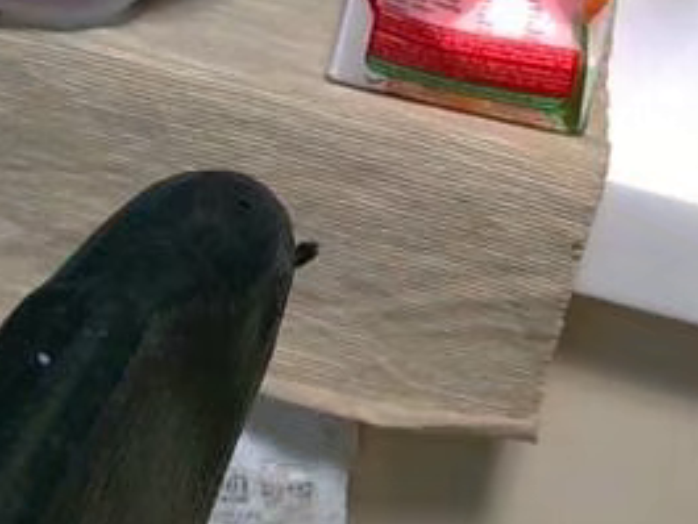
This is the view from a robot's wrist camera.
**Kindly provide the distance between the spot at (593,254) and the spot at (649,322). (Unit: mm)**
about 34 millimetres

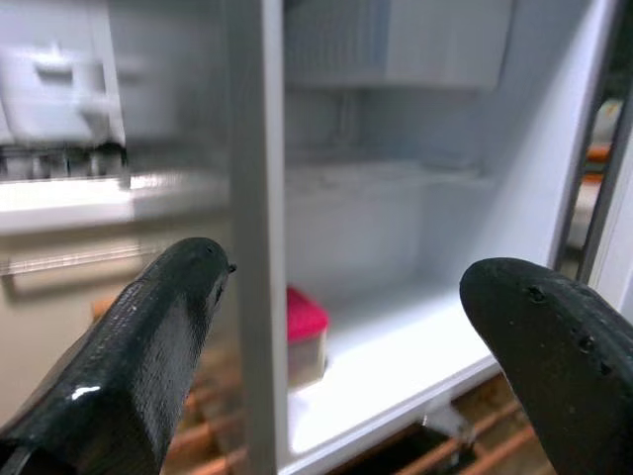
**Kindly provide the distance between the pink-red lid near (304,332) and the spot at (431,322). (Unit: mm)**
about 211 millimetres

